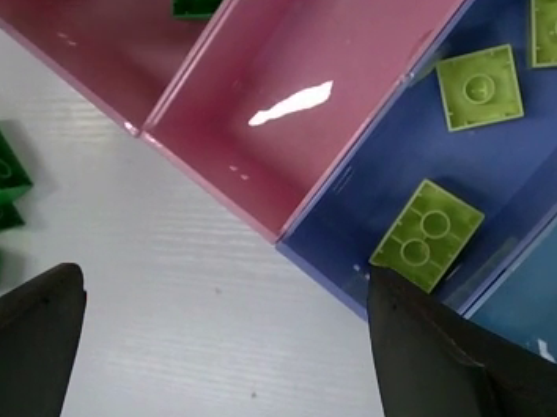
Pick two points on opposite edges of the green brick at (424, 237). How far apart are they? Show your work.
Physical size ≈ 3.1 cm
Edges: (398, 219), (455, 258)
Apparent size = √((455 − 398)² + (258 − 219)²) = 69 px
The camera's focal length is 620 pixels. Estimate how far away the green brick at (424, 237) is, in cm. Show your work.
Distance = focal length × physical size / apparent size = 620 × 3.1 / 69 = 27.9 cm
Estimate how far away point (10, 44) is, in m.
0.360
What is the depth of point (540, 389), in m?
0.076
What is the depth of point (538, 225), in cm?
22.7
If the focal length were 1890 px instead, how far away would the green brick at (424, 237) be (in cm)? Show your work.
Distance = focal length × physical size / apparent size = 1890 × 3.1 / 69 = 84.9 cm
